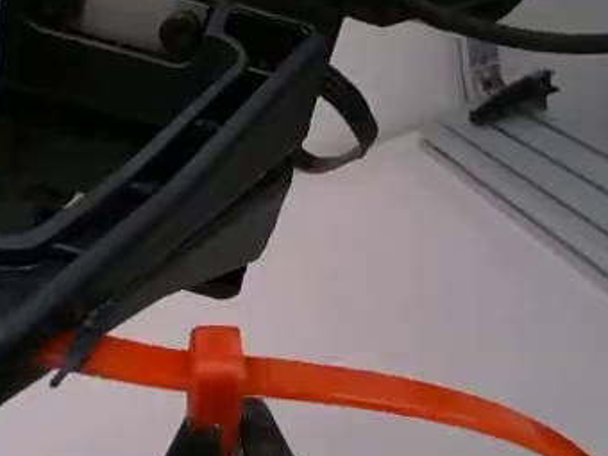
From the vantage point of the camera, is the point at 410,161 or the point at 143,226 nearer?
the point at 143,226

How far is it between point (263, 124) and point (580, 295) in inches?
22.35

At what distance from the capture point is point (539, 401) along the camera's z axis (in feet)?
1.74

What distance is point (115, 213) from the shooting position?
0.08 meters

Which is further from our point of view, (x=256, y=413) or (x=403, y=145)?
(x=403, y=145)

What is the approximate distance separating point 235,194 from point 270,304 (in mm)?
605

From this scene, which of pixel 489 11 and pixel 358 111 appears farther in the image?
pixel 489 11

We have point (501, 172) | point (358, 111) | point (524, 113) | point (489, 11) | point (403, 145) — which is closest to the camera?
point (358, 111)

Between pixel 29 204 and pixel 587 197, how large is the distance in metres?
0.63

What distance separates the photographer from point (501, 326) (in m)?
0.60

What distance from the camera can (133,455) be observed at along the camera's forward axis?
1.881 feet

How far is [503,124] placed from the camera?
2.730 ft

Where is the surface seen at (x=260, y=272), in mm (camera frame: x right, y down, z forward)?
(-49, 47, 753)

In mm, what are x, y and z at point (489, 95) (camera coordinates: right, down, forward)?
(231, -168, 904)

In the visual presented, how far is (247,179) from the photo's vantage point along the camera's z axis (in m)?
0.11

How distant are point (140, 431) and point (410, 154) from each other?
48.7cm

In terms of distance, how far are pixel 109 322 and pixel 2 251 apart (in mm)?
16

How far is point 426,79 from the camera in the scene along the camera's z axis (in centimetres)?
92.5

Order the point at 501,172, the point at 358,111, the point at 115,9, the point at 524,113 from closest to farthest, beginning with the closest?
the point at 115,9
the point at 358,111
the point at 501,172
the point at 524,113

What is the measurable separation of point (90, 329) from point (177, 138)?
0.03m

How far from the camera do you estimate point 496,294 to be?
2.099 ft

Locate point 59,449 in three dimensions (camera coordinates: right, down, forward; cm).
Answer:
(-21.2, 19.3, 59.6)

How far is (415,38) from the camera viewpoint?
35.24 inches
